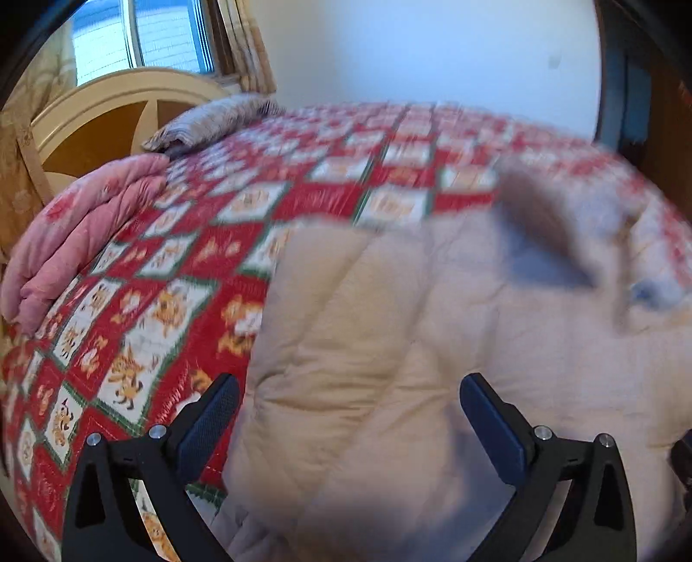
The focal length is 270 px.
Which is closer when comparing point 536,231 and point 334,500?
point 334,500

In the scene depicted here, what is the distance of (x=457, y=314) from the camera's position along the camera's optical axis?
5.70 inches

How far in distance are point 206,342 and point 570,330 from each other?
10.23 inches

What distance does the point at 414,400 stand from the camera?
0.361 ft

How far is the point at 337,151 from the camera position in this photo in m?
0.436

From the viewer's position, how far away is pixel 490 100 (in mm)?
1268

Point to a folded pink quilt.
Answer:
(82,234)

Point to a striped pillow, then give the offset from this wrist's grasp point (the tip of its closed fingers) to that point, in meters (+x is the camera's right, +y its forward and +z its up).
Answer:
(216,121), offset (-0.509, 0.642, 0.716)

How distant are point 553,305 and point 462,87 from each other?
193.6 cm

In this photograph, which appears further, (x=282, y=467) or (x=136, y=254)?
(x=136, y=254)

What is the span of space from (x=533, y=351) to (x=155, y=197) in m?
0.695

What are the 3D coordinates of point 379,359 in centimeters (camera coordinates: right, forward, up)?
(1.5, 12.5, -2.9)

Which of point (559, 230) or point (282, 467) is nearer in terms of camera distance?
point (282, 467)

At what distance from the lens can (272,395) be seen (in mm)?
119

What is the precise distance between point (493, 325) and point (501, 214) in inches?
5.20

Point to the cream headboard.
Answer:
[108, 117]

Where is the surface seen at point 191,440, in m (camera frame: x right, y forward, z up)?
(-0.047, 0.062, -0.043)

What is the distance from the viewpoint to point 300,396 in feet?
0.377

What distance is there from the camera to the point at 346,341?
0.130 metres

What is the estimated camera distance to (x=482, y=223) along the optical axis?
0.207 meters
